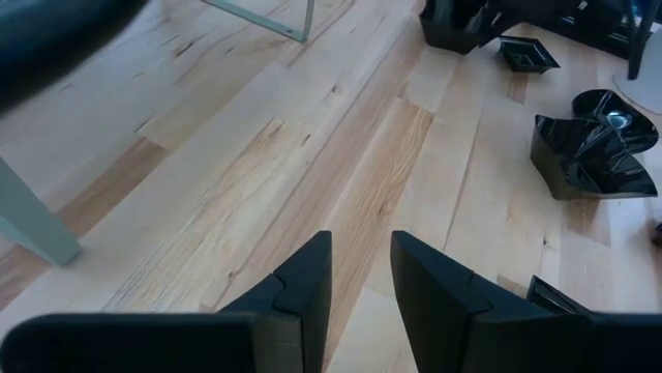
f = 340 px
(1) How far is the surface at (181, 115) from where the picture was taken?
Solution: 0.285 m
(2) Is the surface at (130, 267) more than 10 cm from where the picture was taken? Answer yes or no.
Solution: Yes
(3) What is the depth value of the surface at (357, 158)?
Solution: 0.290 m
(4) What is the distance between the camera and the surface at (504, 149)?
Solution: 0.327 m
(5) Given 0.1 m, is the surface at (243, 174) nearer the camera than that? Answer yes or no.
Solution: No
